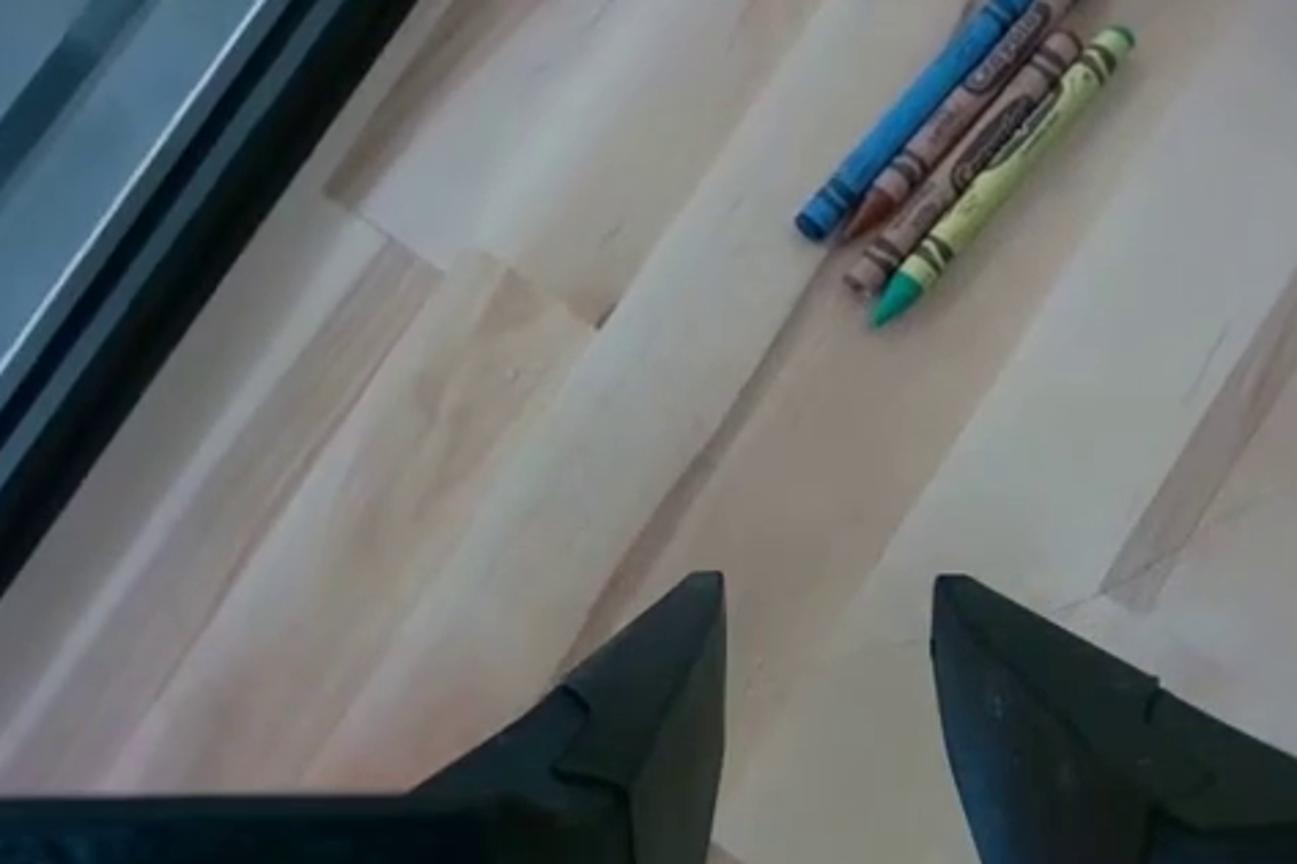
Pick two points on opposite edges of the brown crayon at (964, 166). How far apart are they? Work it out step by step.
Physical size ≈ 8.0 cm
Edge pixels: (856, 292), (1075, 39)
Size in the image = √((1075 - 856)² + (292 - 39)²) = 335 px
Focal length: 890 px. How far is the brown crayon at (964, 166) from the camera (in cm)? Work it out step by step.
Depth = focal length · physical size / size in the image = 890 · 8.0 / 335 = 21.3 cm
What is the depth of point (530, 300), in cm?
22.5
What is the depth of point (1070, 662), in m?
0.08
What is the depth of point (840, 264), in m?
0.22
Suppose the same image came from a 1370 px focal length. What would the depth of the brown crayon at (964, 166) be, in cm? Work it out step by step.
Depth = focal length · physical size / size in the image = 1370 · 8.0 / 335 = 32.7 cm
